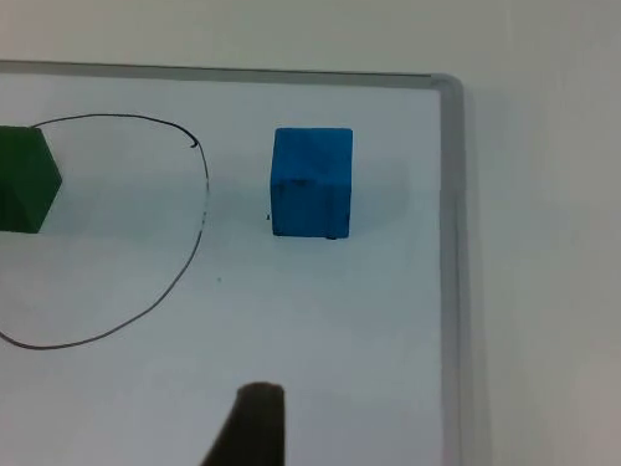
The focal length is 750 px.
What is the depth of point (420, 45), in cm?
59.9
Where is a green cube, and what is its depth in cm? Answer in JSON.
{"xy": [1, 178], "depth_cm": 45.8}
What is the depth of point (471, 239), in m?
0.468
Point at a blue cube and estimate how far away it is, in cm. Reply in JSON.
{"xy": [312, 180], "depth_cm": 43.7}
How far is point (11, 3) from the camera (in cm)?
68.3
